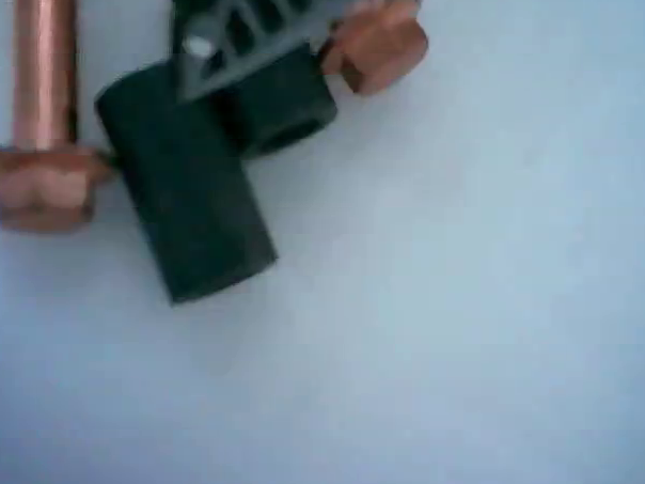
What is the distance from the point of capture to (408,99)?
0.194 metres

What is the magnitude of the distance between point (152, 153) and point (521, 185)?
5.67 inches

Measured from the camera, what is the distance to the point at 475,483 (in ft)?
0.727

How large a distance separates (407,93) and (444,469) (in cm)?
16.5

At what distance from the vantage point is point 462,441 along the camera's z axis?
21.9 cm

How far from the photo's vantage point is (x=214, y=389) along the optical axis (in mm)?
215

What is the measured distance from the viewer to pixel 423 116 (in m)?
0.196

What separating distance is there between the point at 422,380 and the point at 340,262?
6.4 centimetres

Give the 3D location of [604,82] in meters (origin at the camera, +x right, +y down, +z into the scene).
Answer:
(0.113, -0.064, 0.194)

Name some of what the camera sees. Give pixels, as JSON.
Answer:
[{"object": "black sleeve", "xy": [279, 108]}, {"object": "copper bolt", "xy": [45, 102]}]

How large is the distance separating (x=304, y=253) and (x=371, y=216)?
0.105 feet

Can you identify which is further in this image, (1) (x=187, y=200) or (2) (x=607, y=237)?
(2) (x=607, y=237)

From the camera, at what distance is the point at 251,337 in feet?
0.692

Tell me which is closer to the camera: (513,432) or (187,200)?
(187,200)

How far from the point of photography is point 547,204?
0.202 metres

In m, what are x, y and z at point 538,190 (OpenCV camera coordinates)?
(0.089, -0.021, 0.201)

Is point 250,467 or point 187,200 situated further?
point 250,467

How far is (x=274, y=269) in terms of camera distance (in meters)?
0.206
